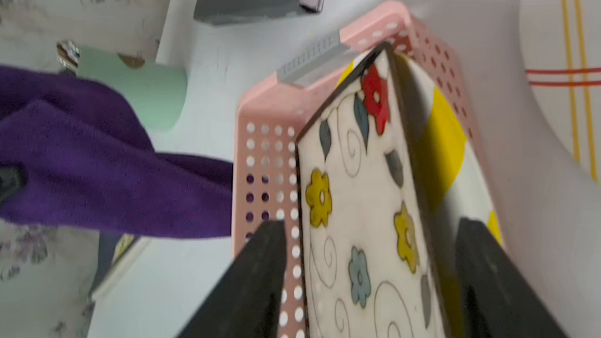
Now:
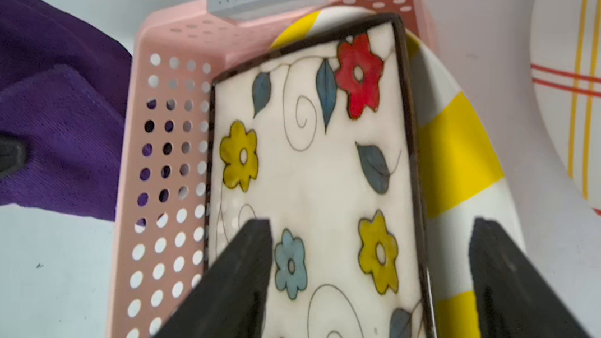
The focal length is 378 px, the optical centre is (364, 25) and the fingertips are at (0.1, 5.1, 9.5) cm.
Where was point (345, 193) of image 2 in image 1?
[383, 197]
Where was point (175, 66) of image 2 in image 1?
[266, 131]
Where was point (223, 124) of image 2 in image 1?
[306, 174]
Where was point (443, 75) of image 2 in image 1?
[425, 80]
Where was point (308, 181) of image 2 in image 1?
[361, 199]
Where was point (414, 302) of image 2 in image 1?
[427, 267]
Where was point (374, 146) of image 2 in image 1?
[393, 150]
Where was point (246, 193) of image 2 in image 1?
[327, 227]
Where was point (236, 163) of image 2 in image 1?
[318, 204]
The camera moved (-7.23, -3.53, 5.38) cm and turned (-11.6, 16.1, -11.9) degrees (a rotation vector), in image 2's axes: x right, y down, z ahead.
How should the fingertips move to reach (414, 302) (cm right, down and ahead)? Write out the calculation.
Same point in image 1: (427, 267)
Lens distortion: small
Corrected for the turn = (427, 267) rotated by (11.6, -16.1, 11.9) degrees = (280, 169)
Parallax in x = 280 − 414 = -134 px
Pixels from centre = 280 − 364 = -84 px
Depth = (focal length × move right − pixels from centre × move ahead) ÷ parallax = (378 × (-7.23) − (-84) × 5.38) ÷ (-134) = (-2732.94 − (-451.92)) ÷ (-134) = -2281.02 ÷ (-134) = 17.0 cm
Right of the camera ≈ 2.2 cm
Down from the camera ≈ 11.6 cm
From the fingertips = (right, down, depth) − fingertips = (2.2, 11.6, 17.0) − (0.1, 5.1, 9.5) = (2.1, 6.5, 7.5) cm
Between the fingers? no
